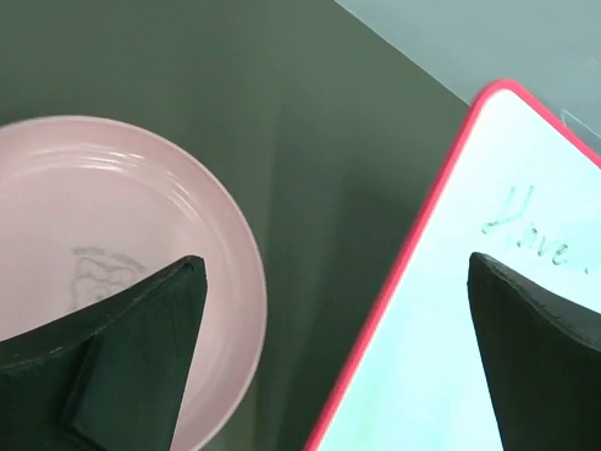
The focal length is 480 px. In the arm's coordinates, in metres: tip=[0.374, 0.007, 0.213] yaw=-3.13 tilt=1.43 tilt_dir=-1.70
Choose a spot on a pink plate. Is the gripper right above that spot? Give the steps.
Pink plate: pixel (58, 209)
Going straight down, the gripper lands at: (113, 354)
Gap right in the image: about -0.052 m
Gap up in the image: about 0.069 m
Image right, in the arm's axes = (cos(yaw), sin(yaw)) = (cos(-3.13), sin(-3.13)) = (-1.000, -0.012)
Image up, in the arm's axes = (-sin(yaw), cos(yaw)) = (0.012, -1.000)
Move = gap right * image right + gap up * image up = -0.052 * (-1.000, -0.012) + 0.069 * (0.012, -1.000) = (0.053, -0.068) m
New position = tip + move = (0.374, 0.007) + (0.053, -0.068) = (0.427, -0.061) m
Distance to move = sqrt(0.053^2 + (-0.068)^2) = 0.086 m
Lined up (within 0.02 m)? 0.086 >= 0.02, so no
